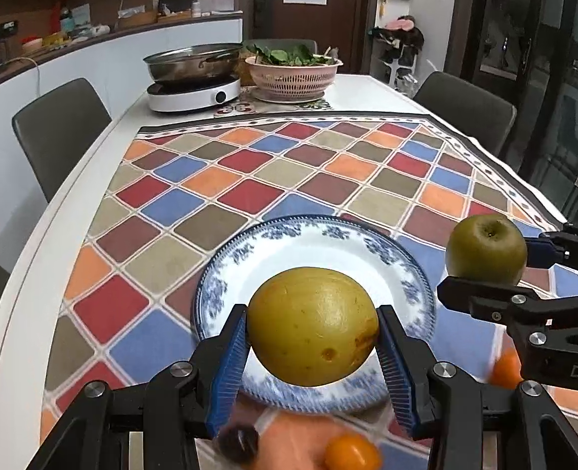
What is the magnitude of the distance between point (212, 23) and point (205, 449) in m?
1.928

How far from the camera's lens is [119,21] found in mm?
1376

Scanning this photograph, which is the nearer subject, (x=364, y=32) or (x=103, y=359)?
(x=103, y=359)

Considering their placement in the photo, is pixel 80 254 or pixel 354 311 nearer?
pixel 354 311

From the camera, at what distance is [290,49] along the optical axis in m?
0.794

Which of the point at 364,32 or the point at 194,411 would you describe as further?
the point at 364,32

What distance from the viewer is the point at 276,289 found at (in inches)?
4.05

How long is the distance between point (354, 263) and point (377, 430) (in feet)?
0.554

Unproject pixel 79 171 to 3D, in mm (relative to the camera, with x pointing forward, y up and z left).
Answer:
(477, 118, 402)

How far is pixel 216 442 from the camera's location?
0.178 meters

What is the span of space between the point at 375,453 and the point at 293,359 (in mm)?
128

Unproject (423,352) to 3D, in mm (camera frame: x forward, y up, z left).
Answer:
(82, -36, -40)

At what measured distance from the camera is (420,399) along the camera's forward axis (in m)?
0.065

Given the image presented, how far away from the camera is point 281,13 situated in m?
1.821

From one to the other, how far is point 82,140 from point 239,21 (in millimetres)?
1310

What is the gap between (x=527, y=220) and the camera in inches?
14.89

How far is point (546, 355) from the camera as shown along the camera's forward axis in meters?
0.070
